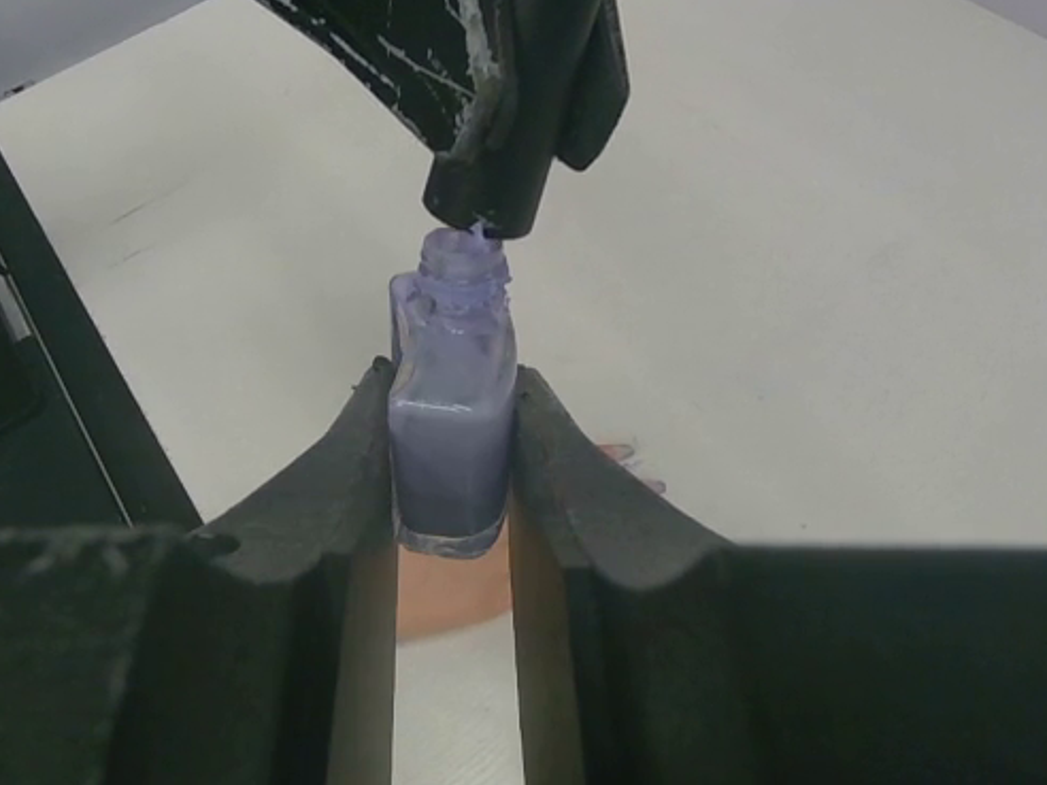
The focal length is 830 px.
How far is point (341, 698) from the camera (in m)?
0.072
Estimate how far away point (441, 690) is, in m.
0.410
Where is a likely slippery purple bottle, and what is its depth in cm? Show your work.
Location: (452, 401)
Edges: (390, 394), (513, 394)
Apparent size = 513 - 390 = 123 px
True size: about 1.7 cm
Distance from the camera = focal length * true size / apparent size = 830 * 1.7 / 123 = 11.5 cm
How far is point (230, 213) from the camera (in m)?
0.618
